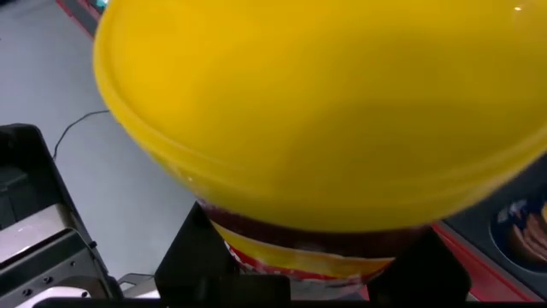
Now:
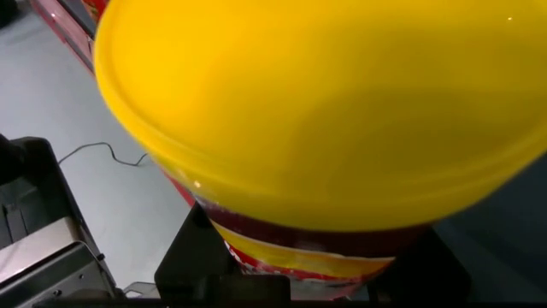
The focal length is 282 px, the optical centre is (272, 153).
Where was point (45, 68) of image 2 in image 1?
[52, 41]
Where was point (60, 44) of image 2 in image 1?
[66, 19]
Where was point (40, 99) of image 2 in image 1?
[47, 70]
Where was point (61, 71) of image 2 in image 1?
[67, 44]
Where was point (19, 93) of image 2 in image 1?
[26, 63]
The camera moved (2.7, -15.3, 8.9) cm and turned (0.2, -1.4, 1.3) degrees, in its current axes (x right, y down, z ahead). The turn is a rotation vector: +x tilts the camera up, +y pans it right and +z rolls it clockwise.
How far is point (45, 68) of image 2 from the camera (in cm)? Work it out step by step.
Same point in image 1: (52, 41)
Lens distortion: small
Corrected for the turn = (52, 41) rotated by (-0.2, 1.4, -1.3) degrees = (61, 49)
Disparity in y = 49 − 68 = -19 px
Pixels from centre = 49 − 153 = -104 px
Depth = (focal length × move down − pixels from centre × move ahead) ÷ disparity = (282 × (-15.3) − (-104) × 8.9) ÷ (-19) = (-4314.6 − (-925.6)) ÷ (-19) = -3389 ÷ (-19) = 178.4 cm
